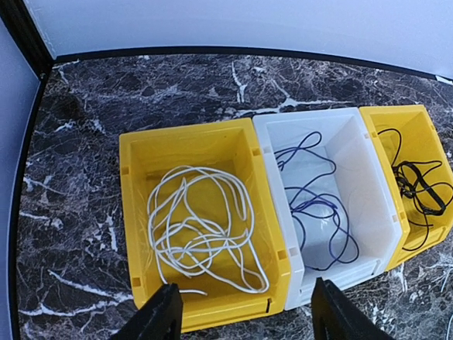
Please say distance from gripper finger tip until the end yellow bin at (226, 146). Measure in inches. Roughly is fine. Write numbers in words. seven inches
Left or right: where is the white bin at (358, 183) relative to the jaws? right
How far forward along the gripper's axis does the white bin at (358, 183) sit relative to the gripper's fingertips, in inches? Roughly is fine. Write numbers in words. seven inches
